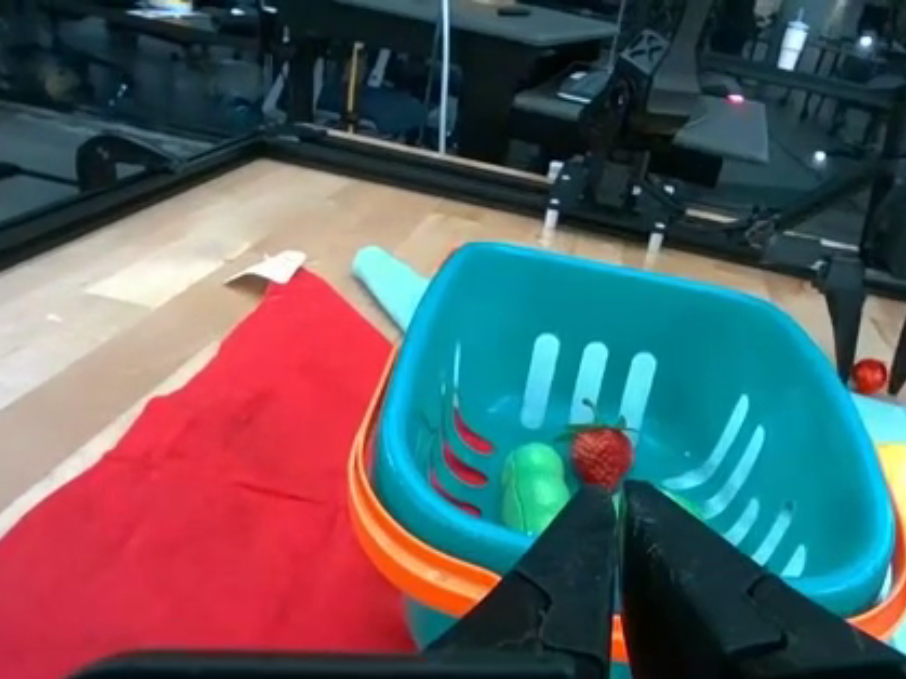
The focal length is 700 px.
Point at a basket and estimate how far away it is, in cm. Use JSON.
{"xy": [548, 331], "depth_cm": 37.0}
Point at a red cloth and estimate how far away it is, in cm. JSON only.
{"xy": [189, 552], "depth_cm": 25.9}
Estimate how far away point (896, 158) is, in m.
0.448
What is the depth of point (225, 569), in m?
0.256
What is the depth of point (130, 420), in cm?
31.8
